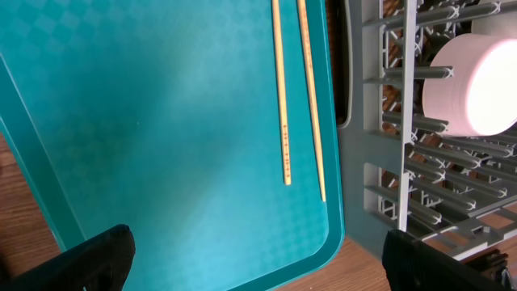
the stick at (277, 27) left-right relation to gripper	right
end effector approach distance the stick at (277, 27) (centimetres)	22.0
